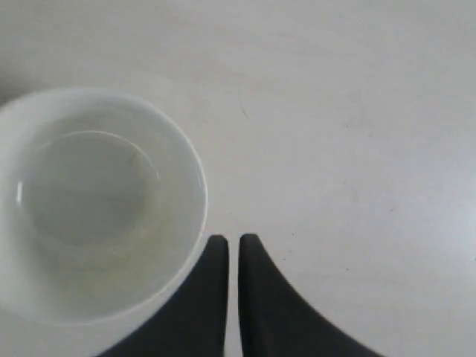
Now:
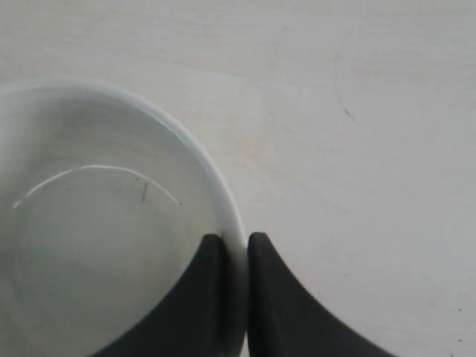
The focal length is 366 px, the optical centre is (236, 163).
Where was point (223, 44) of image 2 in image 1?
[163, 51]
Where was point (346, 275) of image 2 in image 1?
[232, 216]
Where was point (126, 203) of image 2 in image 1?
[87, 166]
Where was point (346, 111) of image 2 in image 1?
[245, 111]
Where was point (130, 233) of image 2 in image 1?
[90, 186]
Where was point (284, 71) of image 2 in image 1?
[206, 77]
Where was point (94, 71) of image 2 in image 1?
[60, 61]
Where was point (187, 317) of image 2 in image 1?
on the gripper
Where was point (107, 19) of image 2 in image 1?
[70, 19]
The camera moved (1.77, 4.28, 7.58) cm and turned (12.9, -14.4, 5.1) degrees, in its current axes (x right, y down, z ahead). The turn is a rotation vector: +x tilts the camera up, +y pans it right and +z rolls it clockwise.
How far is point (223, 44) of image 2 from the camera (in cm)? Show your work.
Match in image 1: (163, 51)
Lens distortion: small
With the camera's turn undone = (163, 51) rotated by (-12.9, 14.4, -5.1) degrees = (252, 141)
Shift in y = 141 - 44 = 97 px
Pixels from centre = 141 - 163 = -22 px
Depth = (focal length × move down - pixels from centre × move ahead) / shift = (366 × 4.28 - (-22) × 7.58) / 97 = (1566.48 - (-166.76)) / 97 = 1733.24 / 97 = 17.9 cm
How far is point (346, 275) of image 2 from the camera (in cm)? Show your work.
Match in image 1: (232, 216)
Lens distortion: small
With the camera's turn undone = (232, 216) rotated by (-12.9, 14.4, -5.1) degrees = (338, 304)
Shift in y = 304 - 275 = 29 px
Pixels from centre = 304 - 163 = 141 px
Depth = (focal length × move down - pixels from centre × move ahead) / shift = (366 × 4.28 - 141 × 7.58) / 29 = (1566.48 - 1068.78) / 29 = 497.7 / 29 = 17.2 cm
